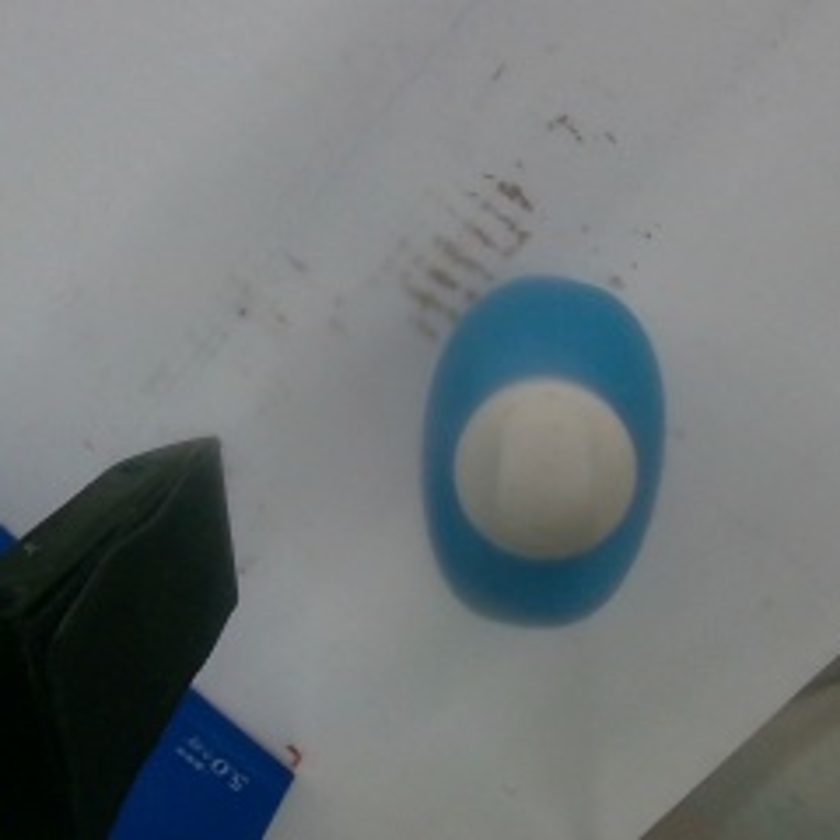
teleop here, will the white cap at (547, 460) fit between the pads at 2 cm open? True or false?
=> False
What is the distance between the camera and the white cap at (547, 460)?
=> Roughly 12.9 cm
